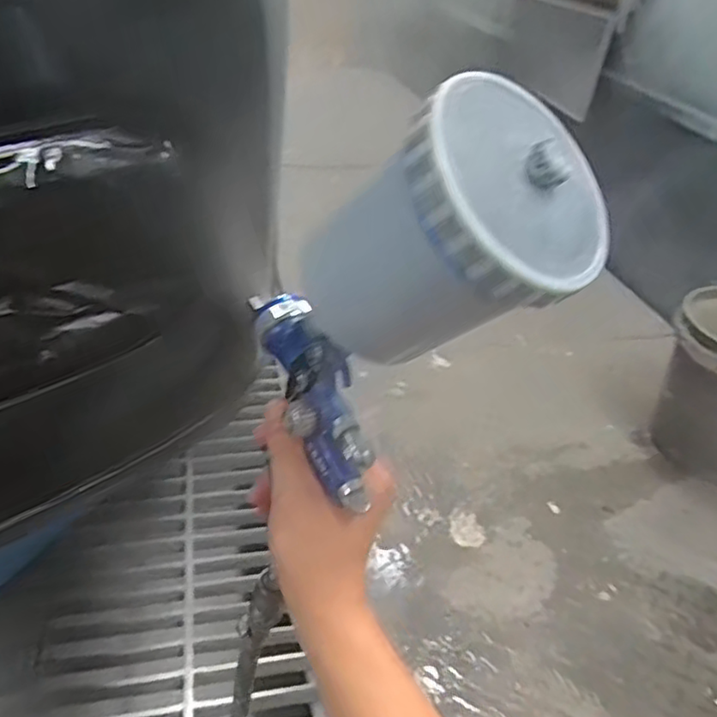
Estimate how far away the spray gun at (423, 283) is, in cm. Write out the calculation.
Edges: (570, 131), (288, 418)
Physical span ~ 20.3 cm
Apparent span = sqrt((570 - 288)**2 + (418 - 131)**2) = 402 px
Focal length ~ 670 px
Depth = focal length * physical span / apparent span = 670 * 20.3 / 402 = 33.8 cm
